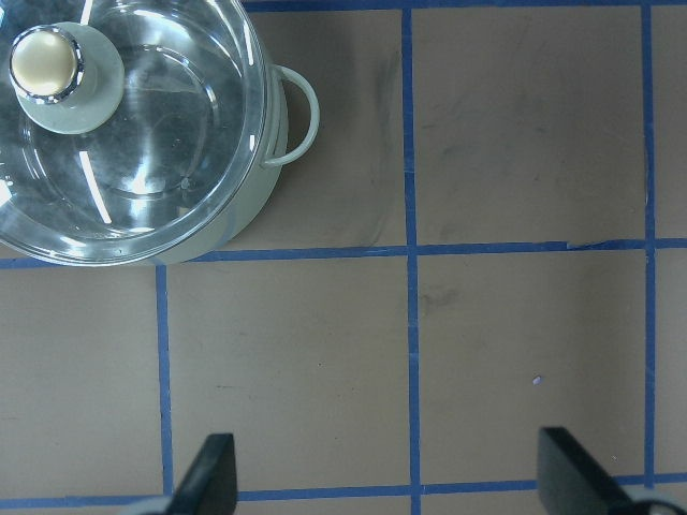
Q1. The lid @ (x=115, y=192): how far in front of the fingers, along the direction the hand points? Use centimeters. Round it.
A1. 23 centimeters.

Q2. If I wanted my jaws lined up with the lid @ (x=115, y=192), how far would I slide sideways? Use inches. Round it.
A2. Left by 7 inches.

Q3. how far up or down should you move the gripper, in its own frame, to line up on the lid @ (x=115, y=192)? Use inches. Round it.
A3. Up by 3 inches.

